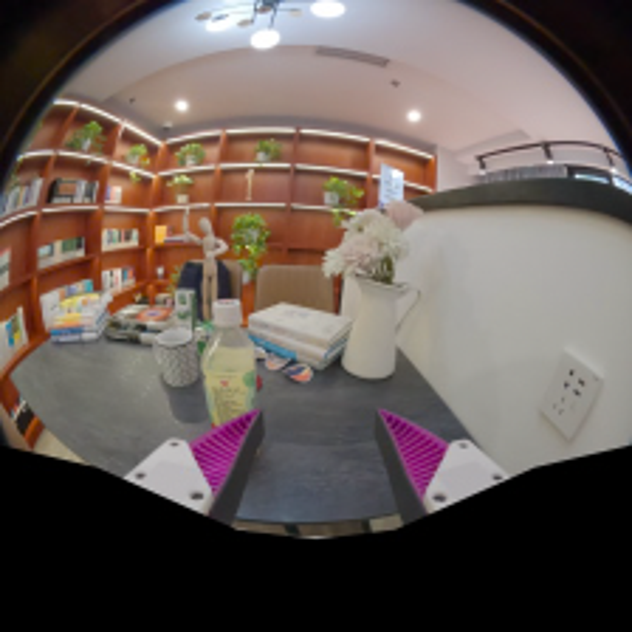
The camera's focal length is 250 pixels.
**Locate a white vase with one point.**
(373, 320)

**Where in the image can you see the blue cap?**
Blue cap not found

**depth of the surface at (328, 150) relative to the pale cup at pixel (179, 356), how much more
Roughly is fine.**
6 feet

